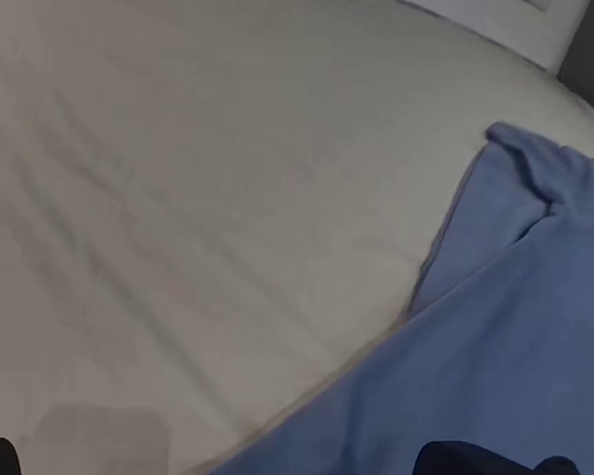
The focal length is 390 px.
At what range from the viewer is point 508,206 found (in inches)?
12.85

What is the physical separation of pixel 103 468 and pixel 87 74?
32.0cm

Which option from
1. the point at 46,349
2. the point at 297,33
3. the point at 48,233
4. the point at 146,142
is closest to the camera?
the point at 46,349

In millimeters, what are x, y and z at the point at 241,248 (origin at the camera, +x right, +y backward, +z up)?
(-29, -204, -6)

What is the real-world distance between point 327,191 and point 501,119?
1.307ft

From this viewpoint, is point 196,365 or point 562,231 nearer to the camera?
point 196,365

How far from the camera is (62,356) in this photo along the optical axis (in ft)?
0.450

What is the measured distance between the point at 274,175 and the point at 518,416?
205mm

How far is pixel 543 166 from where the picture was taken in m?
0.399

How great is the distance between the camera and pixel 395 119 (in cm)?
38.1

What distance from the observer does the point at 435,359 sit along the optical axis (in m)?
0.188

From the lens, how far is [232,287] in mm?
185

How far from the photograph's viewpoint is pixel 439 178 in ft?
1.055

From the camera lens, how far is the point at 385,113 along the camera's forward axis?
1.263ft

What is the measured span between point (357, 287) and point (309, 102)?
207 millimetres

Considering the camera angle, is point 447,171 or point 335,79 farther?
point 335,79

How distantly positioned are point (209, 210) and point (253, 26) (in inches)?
15.23

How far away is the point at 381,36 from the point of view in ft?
2.099

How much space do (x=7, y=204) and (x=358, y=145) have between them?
258 mm

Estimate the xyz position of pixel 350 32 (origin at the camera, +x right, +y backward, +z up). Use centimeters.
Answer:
(9.8, -59.6, 33.4)

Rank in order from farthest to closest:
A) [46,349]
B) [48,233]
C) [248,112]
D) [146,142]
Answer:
[248,112], [146,142], [48,233], [46,349]

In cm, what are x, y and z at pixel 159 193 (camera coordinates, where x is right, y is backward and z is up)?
(-7.8, -21.6, 2.6)
